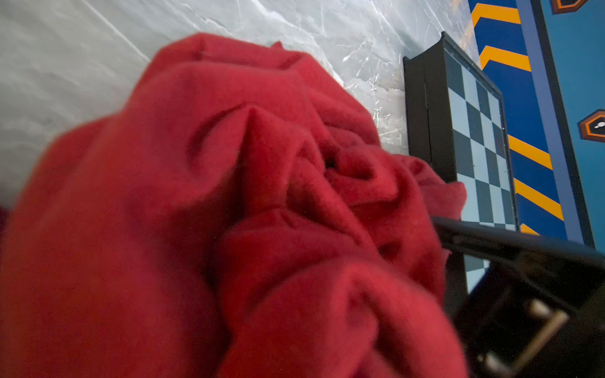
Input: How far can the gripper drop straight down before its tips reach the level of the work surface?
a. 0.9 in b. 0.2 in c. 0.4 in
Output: a. 0.9 in
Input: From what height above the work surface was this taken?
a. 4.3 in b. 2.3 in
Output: a. 4.3 in
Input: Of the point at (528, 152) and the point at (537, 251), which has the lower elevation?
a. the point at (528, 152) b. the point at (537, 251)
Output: a. the point at (528, 152)
